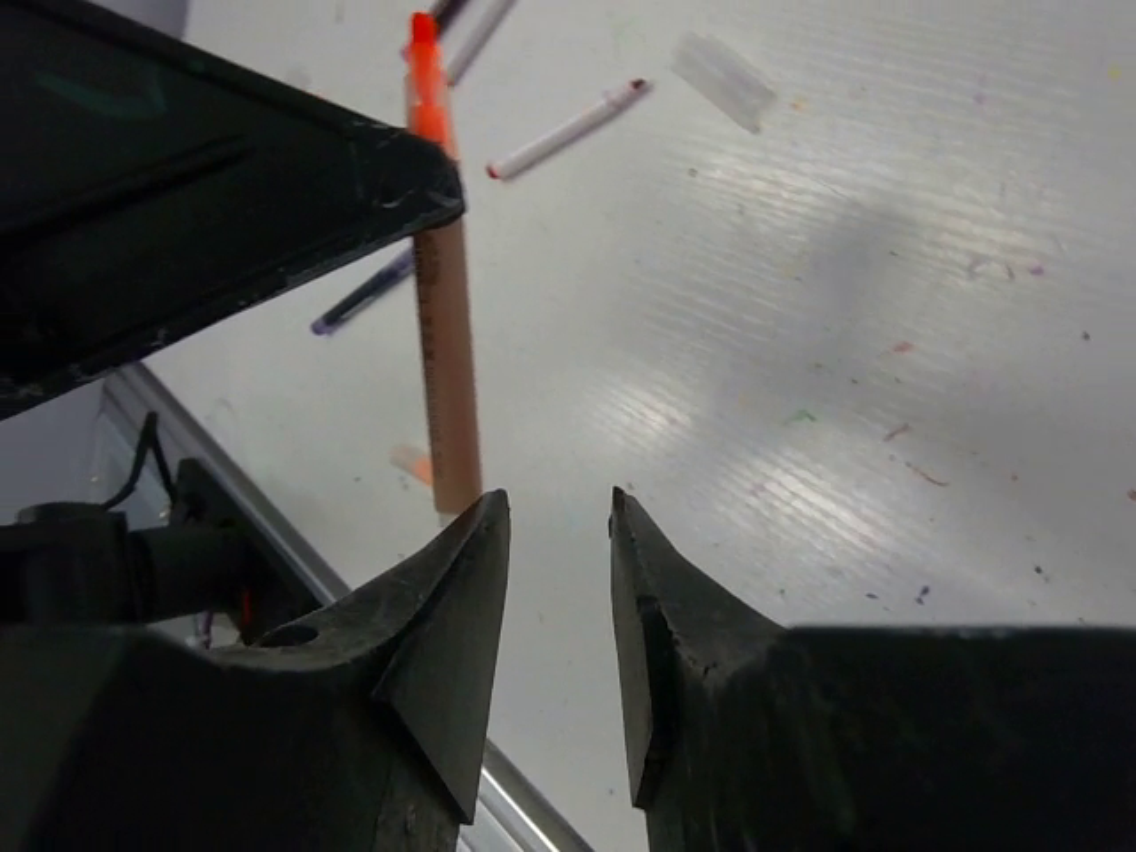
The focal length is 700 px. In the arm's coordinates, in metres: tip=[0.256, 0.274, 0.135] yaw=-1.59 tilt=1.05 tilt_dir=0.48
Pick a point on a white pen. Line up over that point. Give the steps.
White pen: pixel (616, 98)
Going straight down, the gripper lands at: (798, 473)
Error right in the image ≈ -0.075 m
Error up in the image ≈ 0.151 m
Image right, in the arm's axes = (cos(yaw), sin(yaw)) = (cos(-1.59), sin(-1.59)) = (-0.019, -1.000)
Image up, in the arm's axes = (-sin(yaw), cos(yaw)) = (1.000, -0.019)
Move = error right * image right + error up * image up = -0.075 * (-0.019, -1.000) + 0.151 * (1.000, -0.019) = (0.152, 0.072) m
New position = tip + move = (0.256, 0.274) + (0.152, 0.072) = (0.408, 0.346) m
Distance to move = sqrt(0.152^2 + 0.072^2) = 0.168 m
Lined up to begin with (within 0.02 m)? 0.168 >= 0.02, so no
